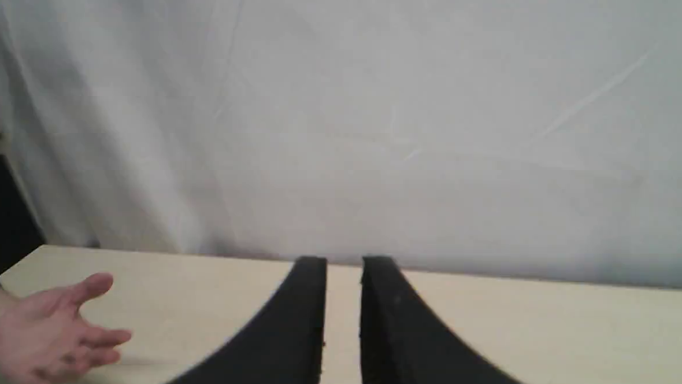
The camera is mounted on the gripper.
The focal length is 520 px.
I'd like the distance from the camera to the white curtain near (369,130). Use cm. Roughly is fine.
About 65 cm

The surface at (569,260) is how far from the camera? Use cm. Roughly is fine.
About 67 cm

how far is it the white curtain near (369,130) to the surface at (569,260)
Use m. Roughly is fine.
About 0.31 m

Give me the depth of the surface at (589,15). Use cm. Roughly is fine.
About 53 cm

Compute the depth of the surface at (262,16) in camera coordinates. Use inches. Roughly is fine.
About 24 in

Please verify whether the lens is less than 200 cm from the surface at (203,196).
Yes

